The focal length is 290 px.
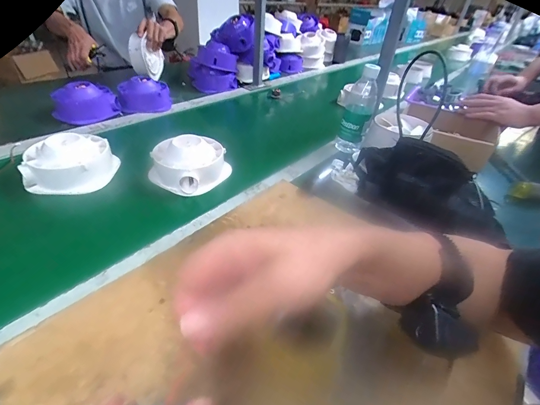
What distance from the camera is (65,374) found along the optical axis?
261 mm

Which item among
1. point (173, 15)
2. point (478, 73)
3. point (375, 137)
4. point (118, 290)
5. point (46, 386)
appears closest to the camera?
point (46, 386)

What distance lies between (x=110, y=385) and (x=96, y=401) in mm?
14

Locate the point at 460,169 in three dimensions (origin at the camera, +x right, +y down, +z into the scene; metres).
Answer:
(0.299, -0.051, 0.452)

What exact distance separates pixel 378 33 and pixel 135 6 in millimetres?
1446

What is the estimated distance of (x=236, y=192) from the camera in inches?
48.06

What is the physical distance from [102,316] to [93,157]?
0.321m

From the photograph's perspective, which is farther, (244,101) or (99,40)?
(99,40)

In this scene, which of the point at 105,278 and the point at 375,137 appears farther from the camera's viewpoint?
the point at 375,137

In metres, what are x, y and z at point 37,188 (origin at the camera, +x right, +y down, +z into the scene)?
(-0.395, -0.025, 0.490)

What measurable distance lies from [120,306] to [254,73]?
2.944 feet

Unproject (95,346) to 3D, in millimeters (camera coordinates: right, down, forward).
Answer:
(-171, 141, 283)

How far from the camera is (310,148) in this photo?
108.1 cm

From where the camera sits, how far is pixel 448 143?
2.019ft

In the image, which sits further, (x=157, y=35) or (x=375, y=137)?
(x=157, y=35)

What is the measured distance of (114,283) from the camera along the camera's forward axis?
1.124 ft

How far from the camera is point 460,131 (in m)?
0.750

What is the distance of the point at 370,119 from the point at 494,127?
14.06 inches

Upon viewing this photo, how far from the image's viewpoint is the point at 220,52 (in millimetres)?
930

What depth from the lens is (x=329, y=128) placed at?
1.010m

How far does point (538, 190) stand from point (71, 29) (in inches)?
52.67

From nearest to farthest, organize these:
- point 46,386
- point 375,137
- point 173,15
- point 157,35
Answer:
1. point 46,386
2. point 375,137
3. point 157,35
4. point 173,15

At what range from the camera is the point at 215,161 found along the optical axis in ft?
1.801
